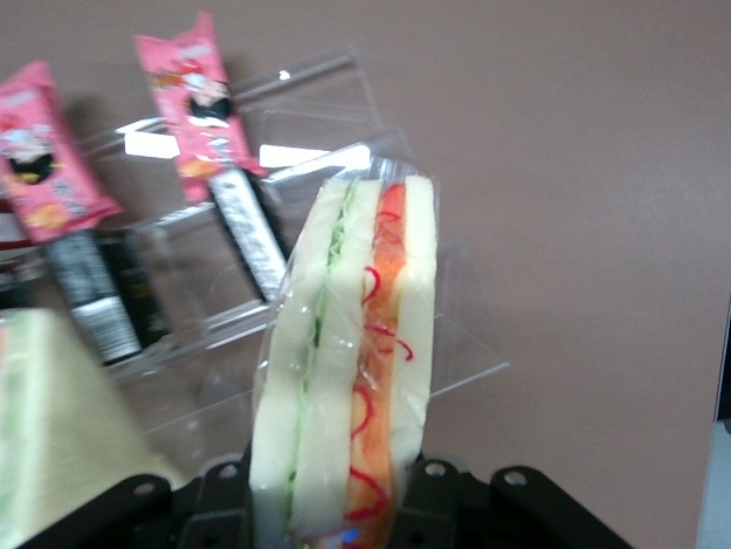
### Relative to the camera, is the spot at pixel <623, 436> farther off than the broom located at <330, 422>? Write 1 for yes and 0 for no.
I can't tell, because I don't see any broom.

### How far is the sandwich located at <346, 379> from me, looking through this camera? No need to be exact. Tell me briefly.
Somewhere near 11cm.

